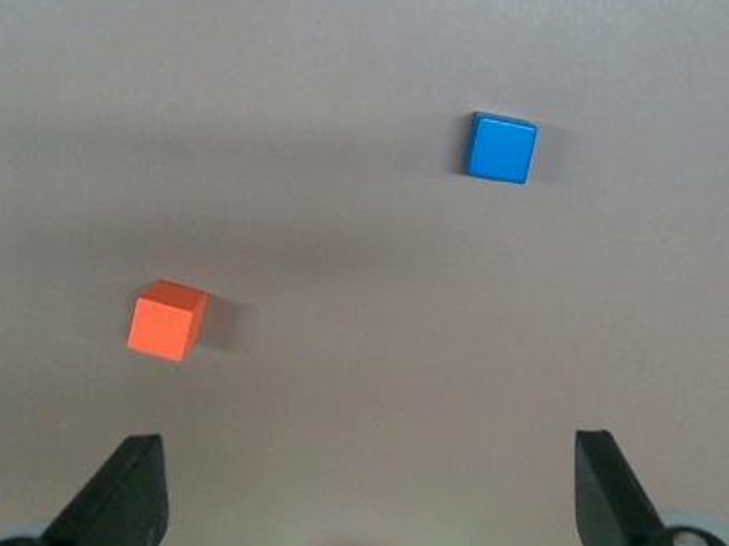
Would a gripper nudging the small matte crimson red cube near (170, 312) straight to the image's closest side edge push it right or left?
Answer: left
Suppose the blue block near (503, 143) gets packed so it sits right over the small matte crimson red cube near (170, 312). In the photo, does the blue block near (503, 143) move left or right?
Answer: left
If you push the blue block near (503, 143) toward the centre of the photo, on which side of it are you, right or left?
Answer: right
Which has less clearance from the photo's top edge, the blue block near (503, 143) or the small matte crimson red cube near (170, 312)?
Answer: the blue block
